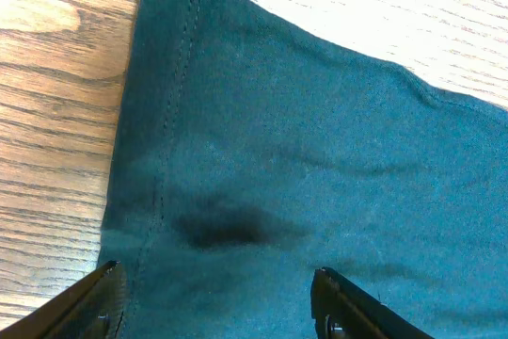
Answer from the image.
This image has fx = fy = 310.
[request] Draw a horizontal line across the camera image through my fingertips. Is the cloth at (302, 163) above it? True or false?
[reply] true
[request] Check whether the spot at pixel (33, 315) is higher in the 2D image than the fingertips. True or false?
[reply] false
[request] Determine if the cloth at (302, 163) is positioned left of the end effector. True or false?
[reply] false
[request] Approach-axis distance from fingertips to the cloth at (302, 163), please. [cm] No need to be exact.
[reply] 5
